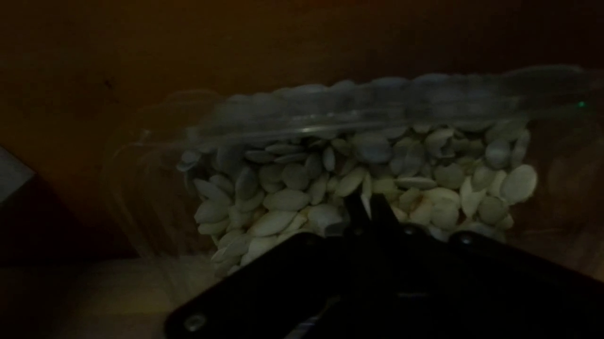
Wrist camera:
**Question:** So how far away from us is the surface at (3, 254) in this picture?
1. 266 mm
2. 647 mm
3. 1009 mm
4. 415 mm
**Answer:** 1. 266 mm

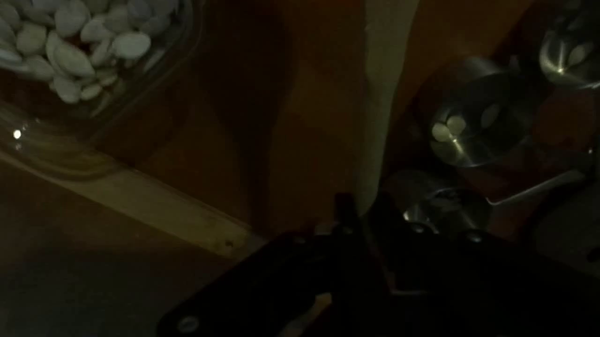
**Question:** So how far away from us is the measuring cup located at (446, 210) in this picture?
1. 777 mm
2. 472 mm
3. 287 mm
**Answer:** 3. 287 mm

